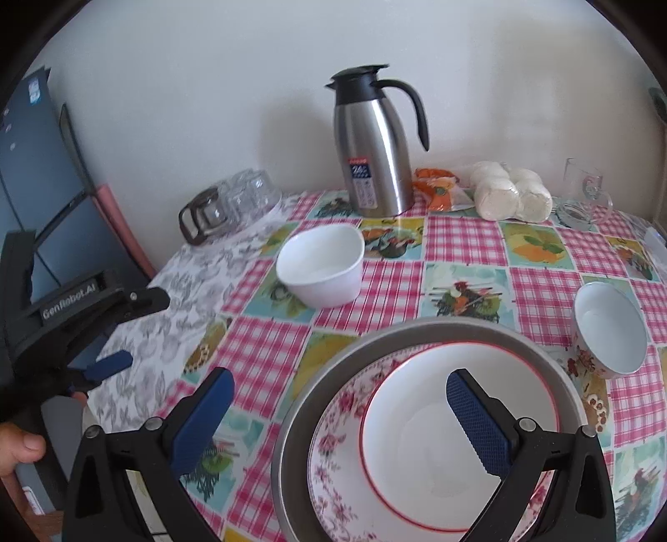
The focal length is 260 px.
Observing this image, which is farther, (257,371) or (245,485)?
(257,371)

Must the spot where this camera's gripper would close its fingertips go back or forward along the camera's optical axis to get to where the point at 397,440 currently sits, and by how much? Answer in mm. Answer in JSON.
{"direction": "forward", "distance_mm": 34}

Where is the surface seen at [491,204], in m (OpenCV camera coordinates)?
(0.248, -0.145, 0.343)

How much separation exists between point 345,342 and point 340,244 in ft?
0.455

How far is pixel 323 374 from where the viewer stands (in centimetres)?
20.4

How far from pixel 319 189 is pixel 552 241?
548 mm

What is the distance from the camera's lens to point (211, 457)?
0.210 m

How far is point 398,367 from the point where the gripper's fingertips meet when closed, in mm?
40

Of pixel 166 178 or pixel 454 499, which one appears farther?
pixel 166 178

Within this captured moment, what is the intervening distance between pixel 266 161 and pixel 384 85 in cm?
41.8

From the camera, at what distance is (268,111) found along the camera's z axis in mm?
502

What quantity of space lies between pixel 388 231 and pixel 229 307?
0.939 feet

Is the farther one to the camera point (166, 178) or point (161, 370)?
point (166, 178)

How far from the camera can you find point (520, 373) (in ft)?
0.406

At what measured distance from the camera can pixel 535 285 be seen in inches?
10.23

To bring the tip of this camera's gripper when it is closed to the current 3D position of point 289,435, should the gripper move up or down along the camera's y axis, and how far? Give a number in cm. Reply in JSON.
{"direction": "down", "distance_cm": 7.0}

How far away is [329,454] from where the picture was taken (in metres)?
0.164

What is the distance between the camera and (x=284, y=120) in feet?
1.683

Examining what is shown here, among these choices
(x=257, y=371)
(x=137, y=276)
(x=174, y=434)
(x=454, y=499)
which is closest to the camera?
(x=174, y=434)

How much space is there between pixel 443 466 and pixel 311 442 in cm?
10.0

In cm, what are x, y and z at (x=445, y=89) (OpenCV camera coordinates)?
(21.4, -40.9, 35.8)

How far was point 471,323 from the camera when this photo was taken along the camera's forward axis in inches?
7.82

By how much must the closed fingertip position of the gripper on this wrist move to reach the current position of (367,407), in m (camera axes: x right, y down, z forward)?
(0.015, 0.027, 0.003)

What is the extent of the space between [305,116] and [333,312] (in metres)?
0.478

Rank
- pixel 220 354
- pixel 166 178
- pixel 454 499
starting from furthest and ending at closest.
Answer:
pixel 166 178, pixel 220 354, pixel 454 499

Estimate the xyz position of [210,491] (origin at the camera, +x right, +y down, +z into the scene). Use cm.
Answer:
(-13.1, 20.3, 18.0)

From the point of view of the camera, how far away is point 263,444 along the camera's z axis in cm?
21.9
